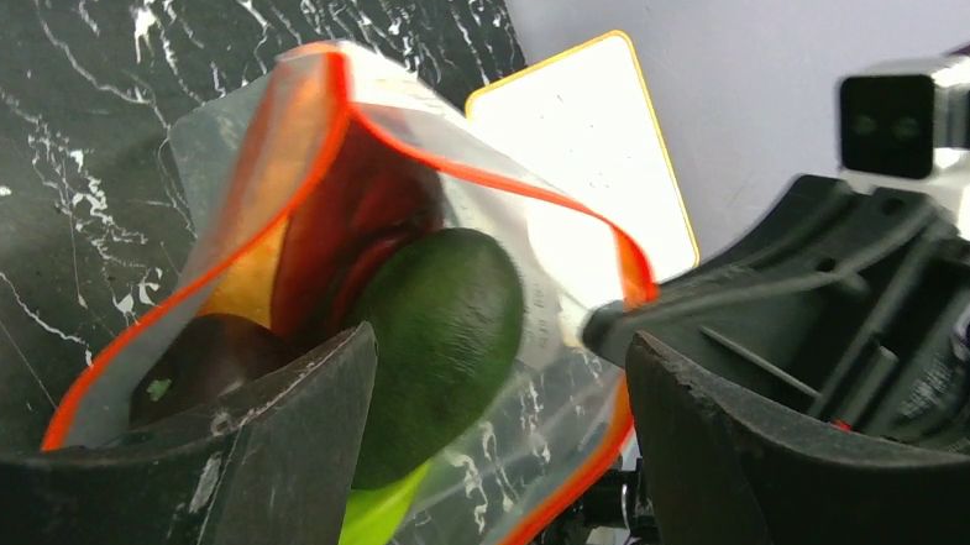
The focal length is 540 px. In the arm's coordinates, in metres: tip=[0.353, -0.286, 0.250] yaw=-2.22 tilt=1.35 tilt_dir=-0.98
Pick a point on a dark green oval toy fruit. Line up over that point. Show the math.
Dark green oval toy fruit: pixel (439, 303)
Going straight down, the gripper lands at: (413, 349)
Error right in the image ≈ 0.003 m
Error up in the image ≈ 0.014 m
Image right, in the arm's axes = (cos(yaw), sin(yaw)) = (cos(-2.22), sin(-2.22)) = (-0.605, -0.797)
Image up, in the arm's axes = (-sin(yaw), cos(yaw)) = (0.797, -0.605)
Move = error right × image right + error up × image up = 0.003 × (-0.605, -0.797) + 0.014 × (0.797, -0.605) = (0.009, -0.011) m
Target = tip + move = (0.353, -0.286) + (0.009, -0.011) = (0.362, -0.297) m
Length of the move = √(0.009² + (-0.011)²) = 0.014 m
Already lined up (within 0.02 m)? 0.014 < 0.02, so yes
